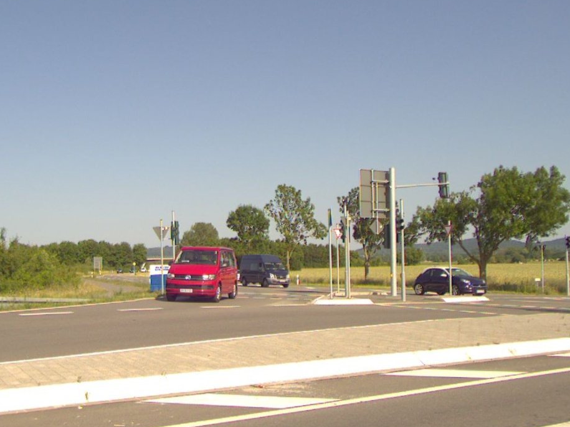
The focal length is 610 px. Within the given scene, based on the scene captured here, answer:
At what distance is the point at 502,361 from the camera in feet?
29.5

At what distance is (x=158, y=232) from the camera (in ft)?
85.9

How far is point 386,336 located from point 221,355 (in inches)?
133

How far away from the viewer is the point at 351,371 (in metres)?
7.90

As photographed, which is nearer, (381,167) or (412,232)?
(381,167)

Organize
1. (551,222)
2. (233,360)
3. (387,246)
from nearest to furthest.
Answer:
1. (233,360)
2. (387,246)
3. (551,222)

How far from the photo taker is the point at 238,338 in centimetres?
944

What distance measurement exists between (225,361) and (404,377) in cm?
213

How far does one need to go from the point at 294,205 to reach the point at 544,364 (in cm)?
6835

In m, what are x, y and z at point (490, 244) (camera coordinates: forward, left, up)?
(53.98, -16.37, -2.58)

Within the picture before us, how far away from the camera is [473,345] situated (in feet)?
32.7

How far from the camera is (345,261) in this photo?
24.2 meters

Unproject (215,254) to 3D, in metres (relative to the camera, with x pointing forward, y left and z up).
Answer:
(23.32, 2.70, -1.53)

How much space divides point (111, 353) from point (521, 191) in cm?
4797

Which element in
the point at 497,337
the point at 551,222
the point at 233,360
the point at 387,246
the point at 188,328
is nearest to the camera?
the point at 233,360

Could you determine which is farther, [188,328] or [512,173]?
[512,173]

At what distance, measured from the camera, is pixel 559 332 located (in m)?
11.5

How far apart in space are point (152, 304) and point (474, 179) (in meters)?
45.1

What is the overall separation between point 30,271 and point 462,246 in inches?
1419

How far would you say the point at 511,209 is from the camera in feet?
190

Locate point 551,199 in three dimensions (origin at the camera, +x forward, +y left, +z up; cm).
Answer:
(5013, -1935, 82)

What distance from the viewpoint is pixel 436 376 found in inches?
305

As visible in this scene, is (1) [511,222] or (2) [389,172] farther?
(1) [511,222]
